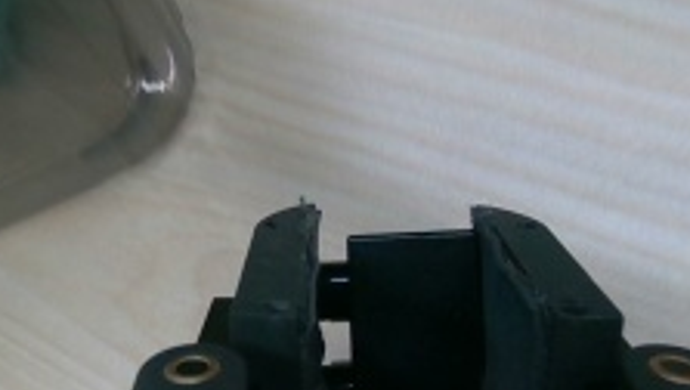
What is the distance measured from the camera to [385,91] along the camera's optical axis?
18.0 centimetres

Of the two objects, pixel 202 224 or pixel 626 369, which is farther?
pixel 202 224

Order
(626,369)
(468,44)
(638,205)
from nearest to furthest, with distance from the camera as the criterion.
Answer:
1. (626,369)
2. (638,205)
3. (468,44)

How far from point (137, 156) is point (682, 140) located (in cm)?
14.0

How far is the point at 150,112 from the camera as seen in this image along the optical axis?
0.613 ft

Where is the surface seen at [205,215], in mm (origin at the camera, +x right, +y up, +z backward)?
(-36, -5, -175)

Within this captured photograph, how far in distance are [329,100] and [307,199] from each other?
0.029 meters

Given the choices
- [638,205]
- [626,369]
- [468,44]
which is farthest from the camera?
[468,44]

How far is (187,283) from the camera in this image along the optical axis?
0.556 feet

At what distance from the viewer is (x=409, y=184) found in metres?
0.170

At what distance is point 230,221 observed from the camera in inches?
6.84

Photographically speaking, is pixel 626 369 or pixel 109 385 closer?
pixel 626 369

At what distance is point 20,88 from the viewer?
0.195 metres

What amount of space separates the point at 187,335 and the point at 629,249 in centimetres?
10.8

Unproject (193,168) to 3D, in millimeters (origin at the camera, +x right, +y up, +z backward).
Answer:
(-41, 7, -181)

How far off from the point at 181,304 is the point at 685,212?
0.406 ft

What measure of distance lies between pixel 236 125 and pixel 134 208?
0.035 m

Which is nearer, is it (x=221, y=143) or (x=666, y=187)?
(x=666, y=187)

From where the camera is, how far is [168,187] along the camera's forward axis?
0.180 meters

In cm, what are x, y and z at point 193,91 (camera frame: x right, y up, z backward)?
(-4.3, 2.9, -18.9)

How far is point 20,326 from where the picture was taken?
172mm

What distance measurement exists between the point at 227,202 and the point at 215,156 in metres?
0.014

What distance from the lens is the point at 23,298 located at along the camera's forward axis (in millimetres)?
174
